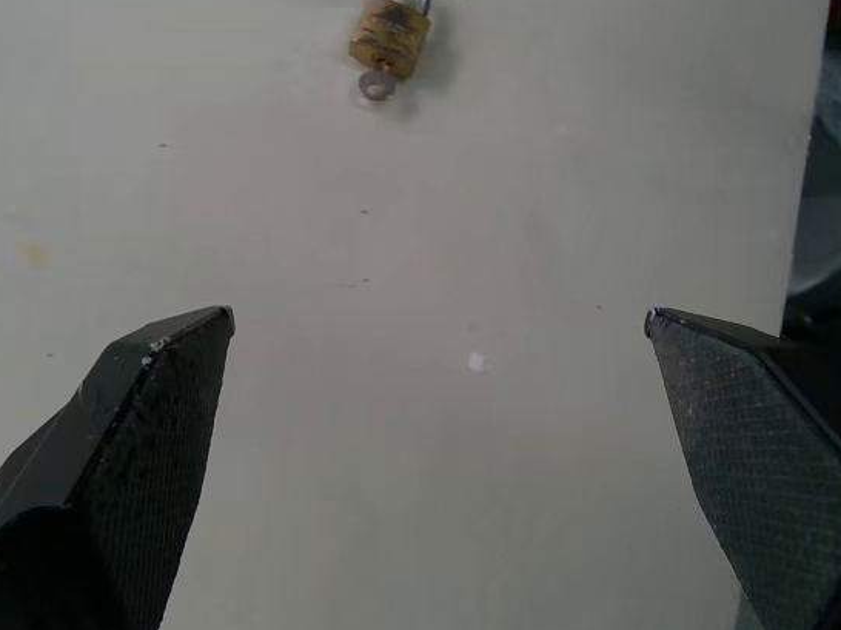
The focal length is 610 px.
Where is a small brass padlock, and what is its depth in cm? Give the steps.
Position in the image: (390, 36)
Edge pixels: (359, 26), (421, 51)
Apparent size = sqrt((421 - 359)^2 + (51 - 26)^2) = 67 px
Actual size: about 2.2 cm
Distance from the camera = focal length * actual size / apparent size = 610 * 2.2 / 67 = 20.0 cm
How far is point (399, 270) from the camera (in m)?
0.177
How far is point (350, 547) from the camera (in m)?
0.135
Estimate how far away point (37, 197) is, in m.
0.163
